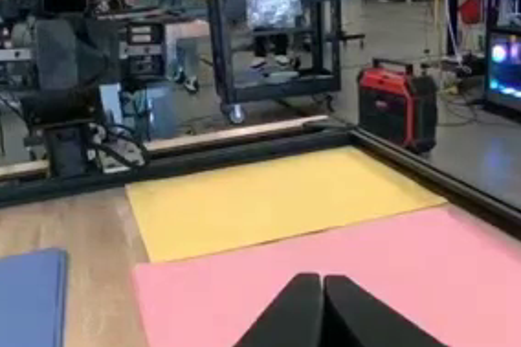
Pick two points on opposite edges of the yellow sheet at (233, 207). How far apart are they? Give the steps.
Real span ≈ 28.8 cm
Opposite edges: (138, 224), (406, 178)
Span in the image = √((406 - 138)² + (224 - 178)²) = 272 px
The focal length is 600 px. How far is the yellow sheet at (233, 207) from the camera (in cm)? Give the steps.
Distance from the camera = focal length × real span / span in the image = 600 × 28.8 / 272 = 63.5 cm
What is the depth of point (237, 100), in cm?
263.8
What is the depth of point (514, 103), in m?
2.698
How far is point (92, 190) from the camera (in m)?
0.705
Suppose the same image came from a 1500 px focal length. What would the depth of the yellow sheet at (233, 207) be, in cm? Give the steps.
Distance from the camera = focal length × real span / span in the image = 1500 × 28.8 / 272 = 158.8 cm
